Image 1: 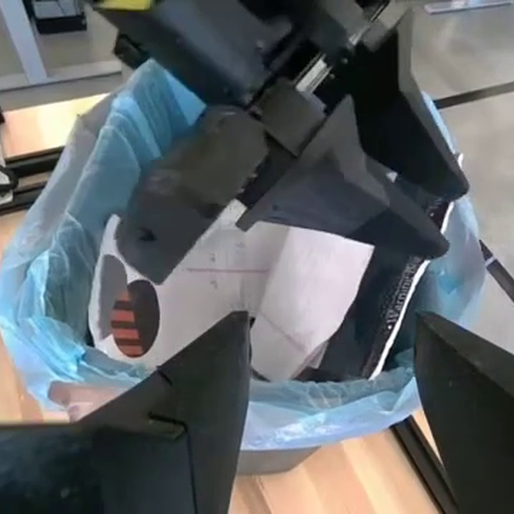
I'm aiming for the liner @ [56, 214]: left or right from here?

From what I can see, left.

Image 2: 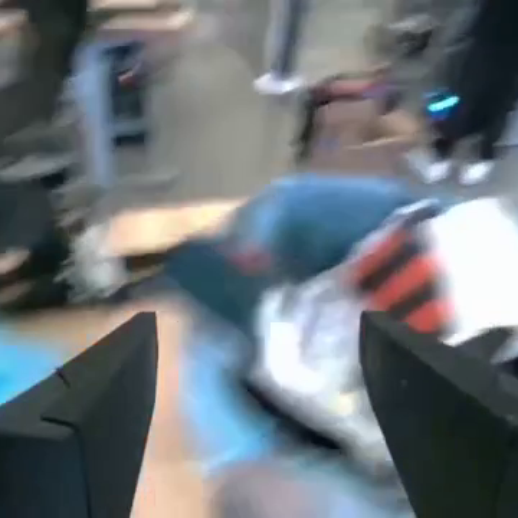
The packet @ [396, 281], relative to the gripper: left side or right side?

I'm going with right.

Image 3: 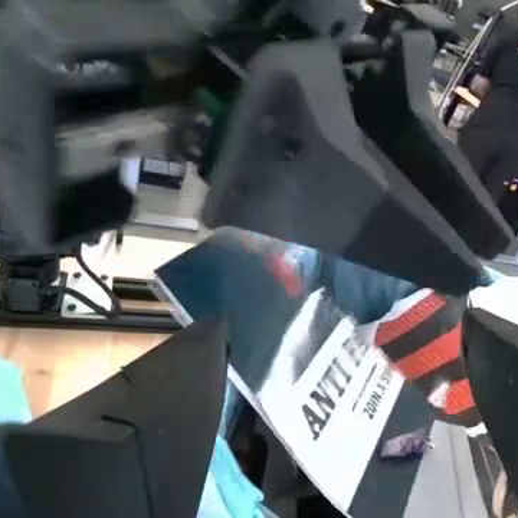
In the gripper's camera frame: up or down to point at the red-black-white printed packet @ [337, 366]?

The gripper should go down.

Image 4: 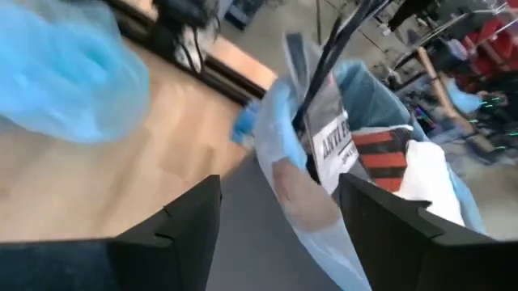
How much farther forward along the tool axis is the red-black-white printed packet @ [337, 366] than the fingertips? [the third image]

Approximately 3.3 inches.

